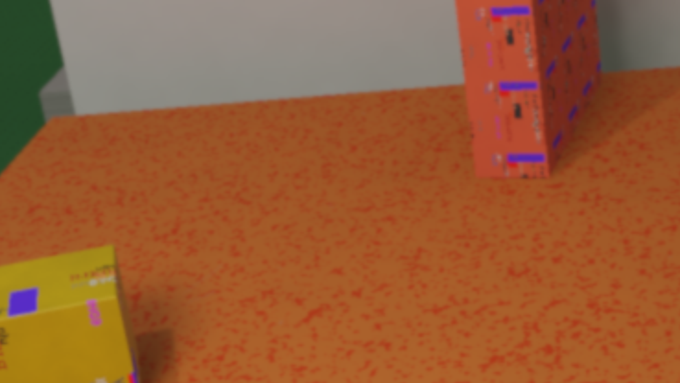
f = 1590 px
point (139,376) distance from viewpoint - 888 mm
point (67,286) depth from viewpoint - 851 mm
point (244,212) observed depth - 1090 mm
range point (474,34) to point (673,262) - 216 mm
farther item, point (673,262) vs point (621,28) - point (621,28)
